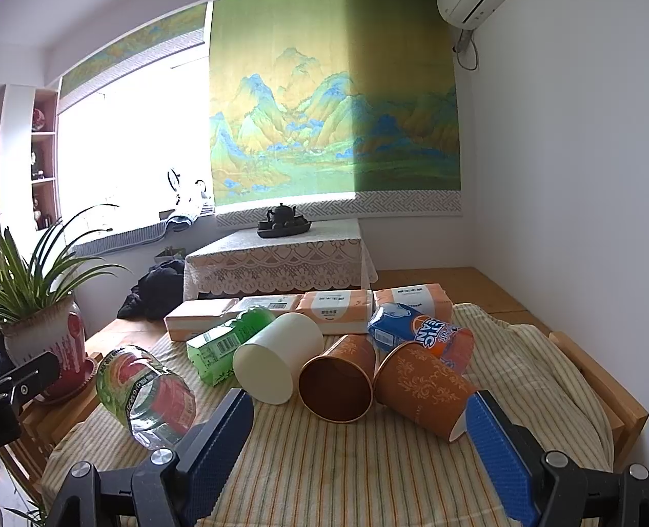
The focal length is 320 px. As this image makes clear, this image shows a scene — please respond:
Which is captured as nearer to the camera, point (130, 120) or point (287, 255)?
point (287, 255)

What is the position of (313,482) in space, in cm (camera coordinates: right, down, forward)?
(-1.3, 17.6, 21.2)

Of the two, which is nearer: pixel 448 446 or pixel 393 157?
pixel 448 446

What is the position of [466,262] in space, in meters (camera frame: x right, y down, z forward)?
(0.885, -0.020, 1.844)

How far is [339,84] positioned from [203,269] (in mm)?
1273

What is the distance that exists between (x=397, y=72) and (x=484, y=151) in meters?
0.686

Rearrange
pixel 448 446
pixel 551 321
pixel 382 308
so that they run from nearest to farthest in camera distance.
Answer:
pixel 448 446
pixel 382 308
pixel 551 321

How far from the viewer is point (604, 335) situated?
2.199 feet

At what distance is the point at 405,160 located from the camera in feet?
5.661

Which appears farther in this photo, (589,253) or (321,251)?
(321,251)

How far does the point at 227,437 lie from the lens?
0.282ft

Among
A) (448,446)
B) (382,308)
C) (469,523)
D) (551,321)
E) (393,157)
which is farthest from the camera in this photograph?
(393,157)

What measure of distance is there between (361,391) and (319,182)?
1638 millimetres

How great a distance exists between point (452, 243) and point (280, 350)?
174.0 centimetres

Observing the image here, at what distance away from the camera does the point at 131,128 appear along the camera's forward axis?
7.598ft

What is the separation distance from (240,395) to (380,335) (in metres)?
0.291

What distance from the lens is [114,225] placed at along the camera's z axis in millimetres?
2588

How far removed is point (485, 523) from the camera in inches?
5.69

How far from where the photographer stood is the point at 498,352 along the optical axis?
0.354m

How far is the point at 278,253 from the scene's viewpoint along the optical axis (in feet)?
3.895

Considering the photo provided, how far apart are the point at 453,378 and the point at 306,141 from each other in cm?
172.5

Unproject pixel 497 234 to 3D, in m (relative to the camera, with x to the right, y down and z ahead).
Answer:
(0.890, -0.174, 1.476)

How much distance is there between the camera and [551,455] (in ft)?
0.180
